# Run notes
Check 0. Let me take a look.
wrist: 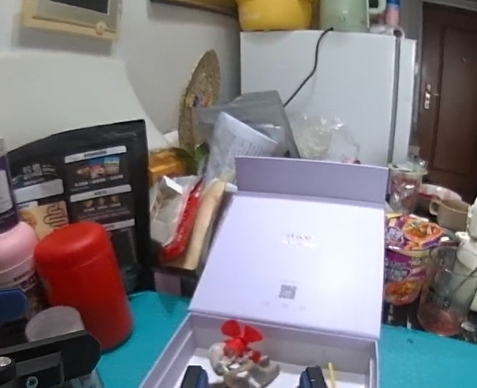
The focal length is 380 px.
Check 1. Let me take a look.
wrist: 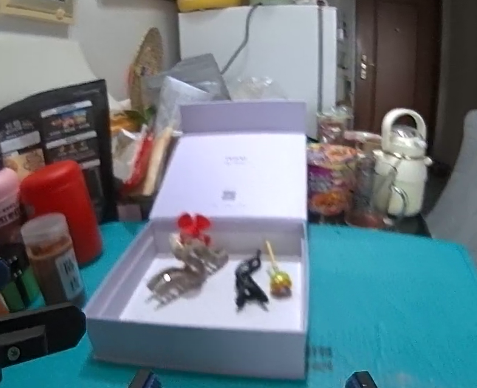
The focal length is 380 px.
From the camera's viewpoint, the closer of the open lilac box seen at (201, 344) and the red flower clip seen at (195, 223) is the open lilac box.
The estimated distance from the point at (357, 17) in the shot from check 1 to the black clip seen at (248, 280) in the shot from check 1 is three hundred eighty-six centimetres.
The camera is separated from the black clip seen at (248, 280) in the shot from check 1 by forty-four centimetres.
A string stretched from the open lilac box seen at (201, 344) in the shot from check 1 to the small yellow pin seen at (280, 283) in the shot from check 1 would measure fourteen centimetres.
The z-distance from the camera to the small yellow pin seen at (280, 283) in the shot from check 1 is forty-three centimetres.
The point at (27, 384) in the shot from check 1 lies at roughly thirty-one centimetres from the camera.
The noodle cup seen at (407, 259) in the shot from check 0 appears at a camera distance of forty-nine centimetres.
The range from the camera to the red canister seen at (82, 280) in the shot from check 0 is forty centimetres.
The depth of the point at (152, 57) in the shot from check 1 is ninety centimetres.
